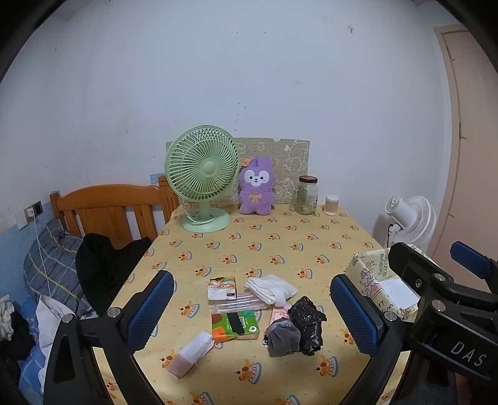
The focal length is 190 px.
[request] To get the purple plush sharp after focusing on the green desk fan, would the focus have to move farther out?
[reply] Yes.
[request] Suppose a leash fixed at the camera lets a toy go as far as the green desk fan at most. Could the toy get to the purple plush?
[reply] No.
